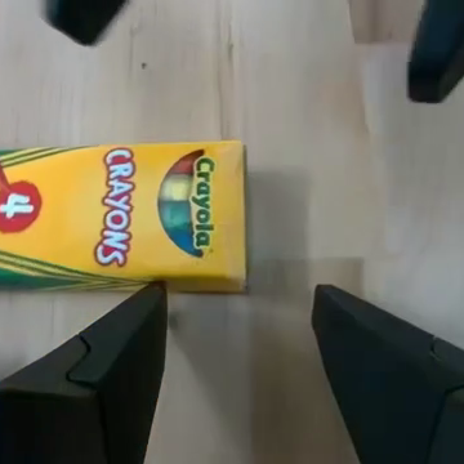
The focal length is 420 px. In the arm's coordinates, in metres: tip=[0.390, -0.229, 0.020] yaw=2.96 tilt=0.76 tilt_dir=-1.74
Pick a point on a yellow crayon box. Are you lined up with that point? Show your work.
Yellow crayon box: pixel (77, 215)
Going straight down, the gripper lands at: (241, 307)
Offset right in the image ≈ -0.041 m
Offset up in the image ≈ 0.021 m
Image right, in the arm's axes = (cos(yaw), sin(yaw)) = (cos(2.96), sin(2.96)) = (-0.984, 0.181)
Image up, in the arm's axes = (-sin(yaw), cos(yaw)) = (-0.181, -0.984)
Move = offset right × image right + offset up × image up = -0.041 × (-0.984, 0.181) + 0.021 × (-0.181, -0.984) = (0.037, -0.028) m
Goal = tip + move = (0.390, -0.229) + (0.037, -0.028) = (0.427, -0.257) m
Distance to move = √(0.037² + (-0.028)²) = 0.046 m
Lined up (within 0.02 m)? 0.046 ≥ 0.02, so no
